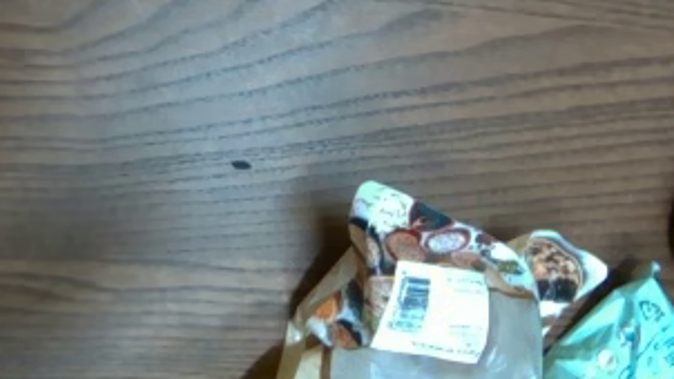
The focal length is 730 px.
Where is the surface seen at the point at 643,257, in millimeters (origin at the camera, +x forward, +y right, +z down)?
(400, 157, 35)

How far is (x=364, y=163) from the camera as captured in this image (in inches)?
13.47

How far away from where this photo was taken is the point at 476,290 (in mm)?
312

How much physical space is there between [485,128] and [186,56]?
0.488ft

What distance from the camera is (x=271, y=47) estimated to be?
0.322m

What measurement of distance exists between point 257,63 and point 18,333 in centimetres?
15.6

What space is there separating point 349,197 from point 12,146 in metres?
0.151

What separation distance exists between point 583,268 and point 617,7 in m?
0.134

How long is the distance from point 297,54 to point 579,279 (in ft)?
0.554

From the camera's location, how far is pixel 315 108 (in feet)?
1.088

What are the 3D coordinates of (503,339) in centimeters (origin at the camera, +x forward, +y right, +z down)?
(32.2, 6.9, 6.4)

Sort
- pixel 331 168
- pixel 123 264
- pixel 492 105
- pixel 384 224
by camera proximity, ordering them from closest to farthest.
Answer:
pixel 384 224
pixel 123 264
pixel 331 168
pixel 492 105

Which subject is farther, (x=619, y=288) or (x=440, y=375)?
(x=619, y=288)

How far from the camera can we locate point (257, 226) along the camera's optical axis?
0.327 m

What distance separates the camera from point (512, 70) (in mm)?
365

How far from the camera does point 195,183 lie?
31.6cm

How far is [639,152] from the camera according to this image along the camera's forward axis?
0.394 m

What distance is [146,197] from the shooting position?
1.013ft

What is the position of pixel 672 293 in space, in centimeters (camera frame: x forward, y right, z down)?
(40.9, 17.5, 5.4)

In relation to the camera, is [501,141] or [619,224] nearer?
[501,141]

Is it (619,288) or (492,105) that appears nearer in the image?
(492,105)

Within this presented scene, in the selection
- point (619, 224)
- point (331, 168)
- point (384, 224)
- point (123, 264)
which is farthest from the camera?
point (619, 224)

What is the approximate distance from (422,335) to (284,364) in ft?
0.208
